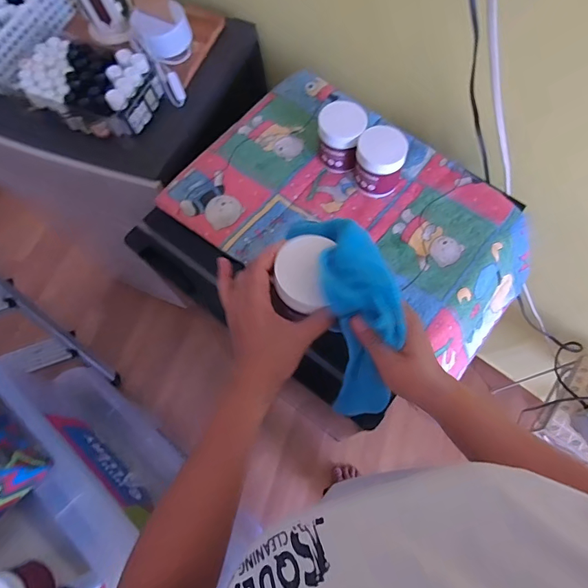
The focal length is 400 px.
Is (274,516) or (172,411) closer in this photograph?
(274,516)

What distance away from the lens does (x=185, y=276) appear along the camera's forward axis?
641 mm

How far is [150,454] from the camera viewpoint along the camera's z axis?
910mm

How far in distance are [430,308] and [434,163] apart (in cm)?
25.3

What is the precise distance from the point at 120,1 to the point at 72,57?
13.5cm

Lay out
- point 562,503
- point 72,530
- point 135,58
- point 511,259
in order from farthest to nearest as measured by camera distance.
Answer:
1. point 135,58
2. point 511,259
3. point 72,530
4. point 562,503

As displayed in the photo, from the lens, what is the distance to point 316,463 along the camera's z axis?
1.281m

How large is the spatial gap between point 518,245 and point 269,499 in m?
1.044

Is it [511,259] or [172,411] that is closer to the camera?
[511,259]

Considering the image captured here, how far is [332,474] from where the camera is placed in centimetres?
123.0

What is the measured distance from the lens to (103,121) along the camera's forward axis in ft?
2.204

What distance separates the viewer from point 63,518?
0.517m

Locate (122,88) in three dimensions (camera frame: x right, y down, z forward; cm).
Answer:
(-26.2, -32.0, 65.2)

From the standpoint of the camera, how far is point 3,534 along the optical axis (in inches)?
20.72

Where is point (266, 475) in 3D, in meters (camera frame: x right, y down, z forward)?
(-0.081, 0.575, 1.249)

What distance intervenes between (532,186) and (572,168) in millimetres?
91

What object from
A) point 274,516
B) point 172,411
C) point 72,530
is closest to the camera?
point 72,530

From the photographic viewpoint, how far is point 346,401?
0.401 meters

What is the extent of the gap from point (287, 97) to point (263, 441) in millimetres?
1004

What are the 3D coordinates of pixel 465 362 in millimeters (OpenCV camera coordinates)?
(277, 110, 610)

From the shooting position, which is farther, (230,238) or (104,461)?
(104,461)

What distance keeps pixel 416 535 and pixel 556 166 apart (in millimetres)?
662

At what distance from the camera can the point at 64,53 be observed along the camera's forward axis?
0.724 meters
